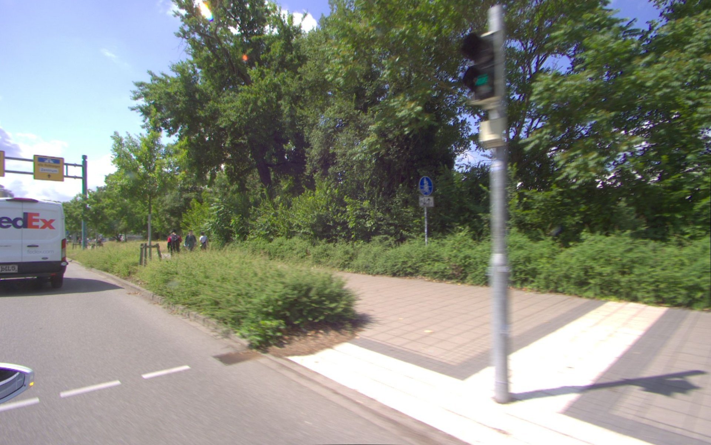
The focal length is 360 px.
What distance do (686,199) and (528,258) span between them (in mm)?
3543

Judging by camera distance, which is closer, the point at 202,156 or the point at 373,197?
the point at 373,197

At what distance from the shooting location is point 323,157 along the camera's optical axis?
634 inches

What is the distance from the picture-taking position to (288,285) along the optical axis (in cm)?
573

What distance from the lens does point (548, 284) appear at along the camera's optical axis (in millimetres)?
8304

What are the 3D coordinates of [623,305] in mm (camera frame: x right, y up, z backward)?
(5035, -1374, -6840)

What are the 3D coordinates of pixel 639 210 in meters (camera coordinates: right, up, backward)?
(6.48, 0.42, -8.32)

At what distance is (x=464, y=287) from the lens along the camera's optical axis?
30.0 feet

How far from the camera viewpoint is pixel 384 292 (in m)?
8.73

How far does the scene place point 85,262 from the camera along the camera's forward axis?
1962 centimetres

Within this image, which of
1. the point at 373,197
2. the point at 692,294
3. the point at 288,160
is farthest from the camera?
the point at 288,160

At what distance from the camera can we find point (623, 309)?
655cm

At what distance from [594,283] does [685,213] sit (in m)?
2.52

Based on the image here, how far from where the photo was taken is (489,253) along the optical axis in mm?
9500

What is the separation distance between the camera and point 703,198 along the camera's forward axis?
7.69 meters

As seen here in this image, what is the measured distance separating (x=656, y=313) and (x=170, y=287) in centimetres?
955

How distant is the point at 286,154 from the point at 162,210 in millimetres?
25446

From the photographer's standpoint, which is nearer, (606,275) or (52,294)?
(606,275)

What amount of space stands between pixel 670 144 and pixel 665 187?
4.11ft

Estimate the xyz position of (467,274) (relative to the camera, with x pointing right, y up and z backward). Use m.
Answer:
(3.03, -1.17, -9.90)

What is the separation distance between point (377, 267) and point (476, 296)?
192 inches

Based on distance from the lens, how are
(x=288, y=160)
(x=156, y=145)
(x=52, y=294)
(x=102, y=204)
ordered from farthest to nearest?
(x=288, y=160), (x=102, y=204), (x=156, y=145), (x=52, y=294)

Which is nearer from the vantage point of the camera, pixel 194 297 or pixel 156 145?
pixel 194 297
